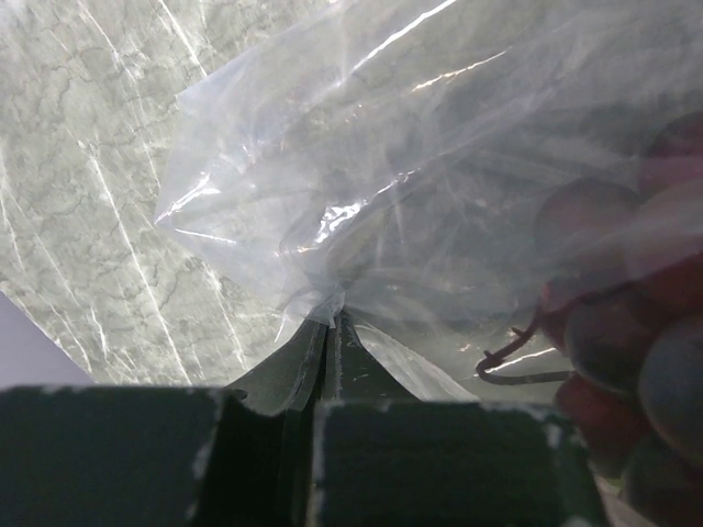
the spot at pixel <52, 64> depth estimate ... 12.4 centimeters
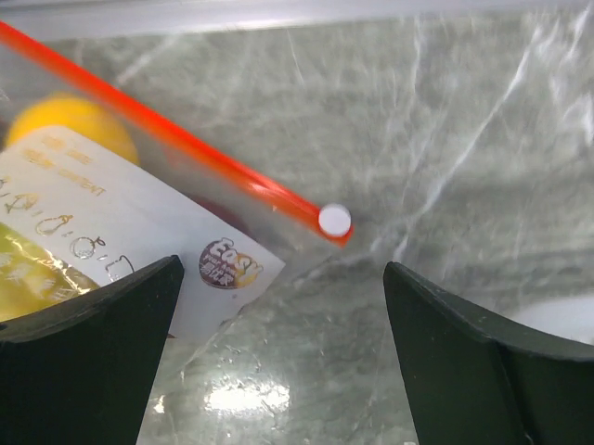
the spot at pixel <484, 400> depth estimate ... 7.0 centimeters
